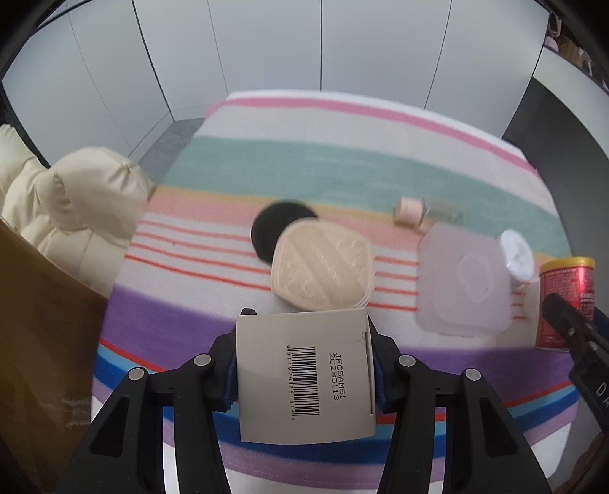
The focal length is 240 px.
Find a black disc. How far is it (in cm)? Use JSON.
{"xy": [274, 224], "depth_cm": 17.6}
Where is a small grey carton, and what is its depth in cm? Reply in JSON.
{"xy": [304, 376], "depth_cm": 7.3}
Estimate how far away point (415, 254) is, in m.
0.173
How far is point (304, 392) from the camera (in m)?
0.070
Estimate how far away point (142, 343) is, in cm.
14.4
